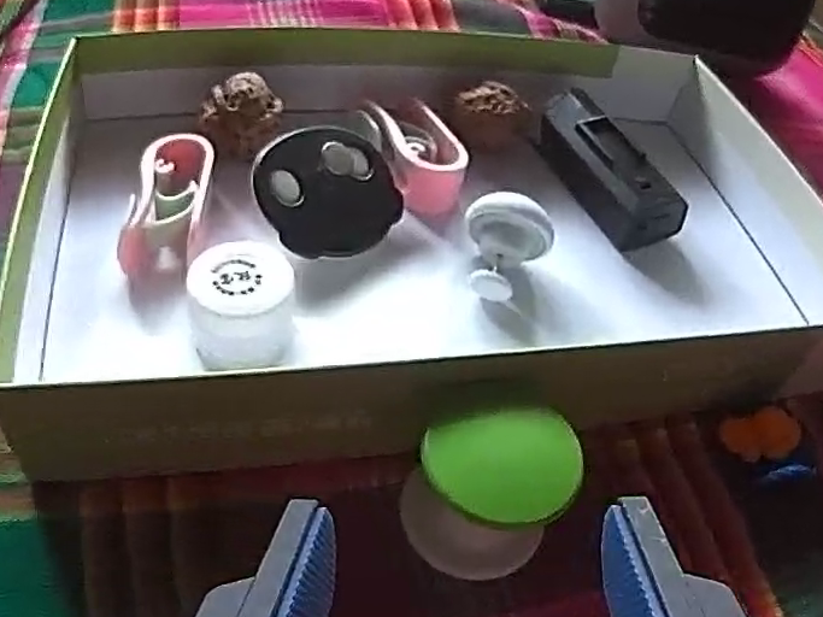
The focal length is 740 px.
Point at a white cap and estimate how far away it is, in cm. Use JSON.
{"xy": [236, 285], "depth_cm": 17.2}
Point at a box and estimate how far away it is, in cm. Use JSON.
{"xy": [758, 300], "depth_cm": 24.1}
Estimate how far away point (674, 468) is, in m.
0.189
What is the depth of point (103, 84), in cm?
22.3
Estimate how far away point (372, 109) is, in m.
0.237
